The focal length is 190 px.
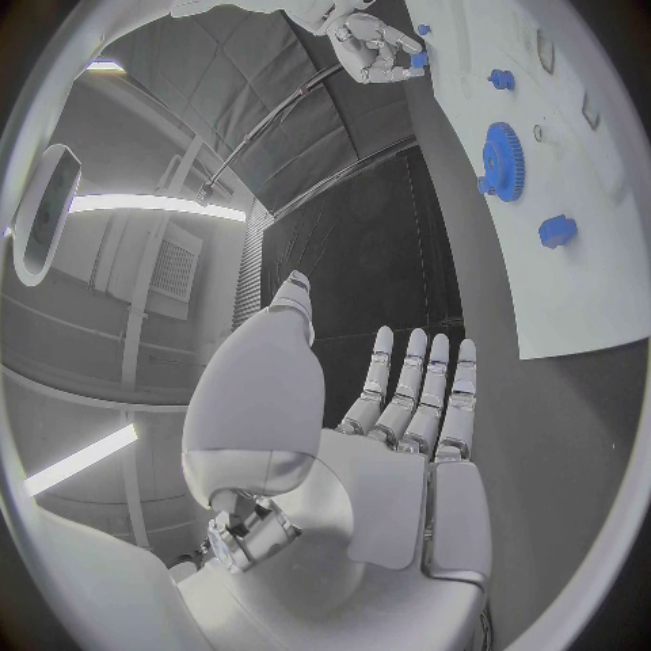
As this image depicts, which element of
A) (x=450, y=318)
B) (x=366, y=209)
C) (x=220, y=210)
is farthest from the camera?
(x=220, y=210)

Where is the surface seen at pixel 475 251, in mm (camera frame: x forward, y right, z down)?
(260, 271, -109)

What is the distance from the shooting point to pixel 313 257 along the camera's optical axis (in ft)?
3.63

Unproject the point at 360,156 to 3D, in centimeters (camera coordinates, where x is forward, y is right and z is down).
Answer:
(103.5, 22.7, -91.8)

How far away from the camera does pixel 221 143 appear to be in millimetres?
939

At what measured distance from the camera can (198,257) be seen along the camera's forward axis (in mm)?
2090

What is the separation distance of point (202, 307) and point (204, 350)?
1.561 ft

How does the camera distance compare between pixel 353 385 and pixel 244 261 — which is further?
pixel 244 261

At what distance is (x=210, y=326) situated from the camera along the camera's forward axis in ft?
7.41

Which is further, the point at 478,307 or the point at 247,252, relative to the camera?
the point at 247,252

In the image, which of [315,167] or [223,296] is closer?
[315,167]

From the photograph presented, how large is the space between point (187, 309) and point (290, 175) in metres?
1.92

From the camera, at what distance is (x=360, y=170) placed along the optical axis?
0.96 metres

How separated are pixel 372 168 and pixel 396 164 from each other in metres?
0.15

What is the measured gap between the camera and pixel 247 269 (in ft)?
5.81

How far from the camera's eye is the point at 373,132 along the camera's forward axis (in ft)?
2.91

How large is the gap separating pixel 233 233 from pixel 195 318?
3.668ft

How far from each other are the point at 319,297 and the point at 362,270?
0.949 feet

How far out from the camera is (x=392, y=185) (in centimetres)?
81.7

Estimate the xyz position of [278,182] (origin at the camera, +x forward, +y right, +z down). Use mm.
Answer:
(1238, -370, -893)

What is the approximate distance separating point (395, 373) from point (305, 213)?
3.314 ft

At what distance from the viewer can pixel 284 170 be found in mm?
1157

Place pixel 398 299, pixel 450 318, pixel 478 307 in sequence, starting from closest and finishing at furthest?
pixel 478 307, pixel 450 318, pixel 398 299
